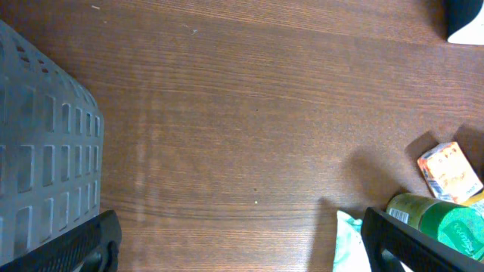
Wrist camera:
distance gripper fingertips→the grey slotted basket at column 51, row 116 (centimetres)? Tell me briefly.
16.9 cm.
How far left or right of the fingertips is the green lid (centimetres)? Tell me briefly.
23.2 cm right, approximately.
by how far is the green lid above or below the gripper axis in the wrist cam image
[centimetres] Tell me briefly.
13.2 cm down relative to the gripper axis.
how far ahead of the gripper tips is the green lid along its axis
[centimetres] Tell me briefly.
12.9 cm or so.
